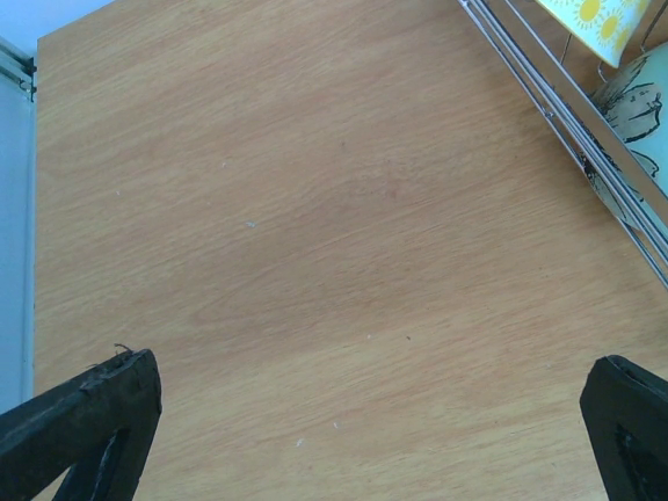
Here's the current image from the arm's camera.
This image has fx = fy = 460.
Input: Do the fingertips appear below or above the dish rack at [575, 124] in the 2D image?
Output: below
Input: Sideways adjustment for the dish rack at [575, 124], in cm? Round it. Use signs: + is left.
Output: -9
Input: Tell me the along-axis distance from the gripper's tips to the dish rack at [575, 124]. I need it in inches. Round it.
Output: 6
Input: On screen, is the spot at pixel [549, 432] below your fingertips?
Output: yes
